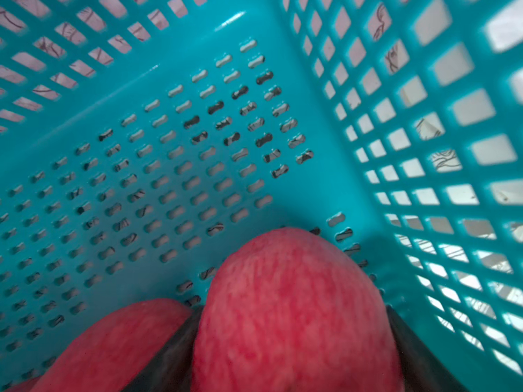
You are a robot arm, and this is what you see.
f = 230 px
In the pointing direction, the distance still to close between the jaws and the teal basket seen at (175, 55) is 0.079 m.
The TCP must translate sideways to align with the bare red apple seen at (287, 348), by 0.002 m to the left.
The teal basket seen at (175, 55) lies to the gripper's left.
In the wrist camera frame, the gripper points at the teal basket seen at (175, 55) by going up.
